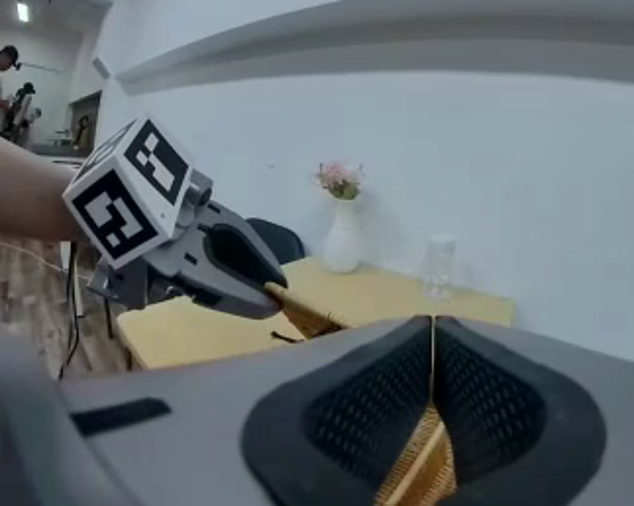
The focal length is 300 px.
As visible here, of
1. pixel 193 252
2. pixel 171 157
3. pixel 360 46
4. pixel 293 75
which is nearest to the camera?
pixel 171 157

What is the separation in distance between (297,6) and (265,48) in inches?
15.59

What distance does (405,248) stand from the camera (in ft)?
2.640

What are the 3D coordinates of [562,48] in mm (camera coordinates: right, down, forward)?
(536, -469, 407)

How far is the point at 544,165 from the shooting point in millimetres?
508

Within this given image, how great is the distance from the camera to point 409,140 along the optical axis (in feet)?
2.411

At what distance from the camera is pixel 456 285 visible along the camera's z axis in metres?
0.720

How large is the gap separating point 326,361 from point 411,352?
3.0 cm

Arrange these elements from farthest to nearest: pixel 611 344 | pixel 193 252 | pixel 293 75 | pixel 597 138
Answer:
pixel 293 75 → pixel 611 344 → pixel 597 138 → pixel 193 252

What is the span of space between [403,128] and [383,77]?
0.179m

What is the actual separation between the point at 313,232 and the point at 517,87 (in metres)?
0.770

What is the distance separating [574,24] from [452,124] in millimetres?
414

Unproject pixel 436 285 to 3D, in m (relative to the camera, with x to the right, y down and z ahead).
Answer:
(0.264, 0.083, 0.650)

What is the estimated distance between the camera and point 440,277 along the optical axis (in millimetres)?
645

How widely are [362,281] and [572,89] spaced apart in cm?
72.0

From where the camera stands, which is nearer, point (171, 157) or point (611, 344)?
point (171, 157)

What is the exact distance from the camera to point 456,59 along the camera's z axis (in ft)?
1.961

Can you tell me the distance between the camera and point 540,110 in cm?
48.4

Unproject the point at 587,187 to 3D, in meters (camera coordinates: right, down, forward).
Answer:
(0.576, -0.119, 0.449)

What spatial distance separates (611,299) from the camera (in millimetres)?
459

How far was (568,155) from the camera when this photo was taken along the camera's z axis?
46.5 cm

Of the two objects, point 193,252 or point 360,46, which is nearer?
point 193,252

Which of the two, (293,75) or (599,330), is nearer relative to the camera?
(599,330)
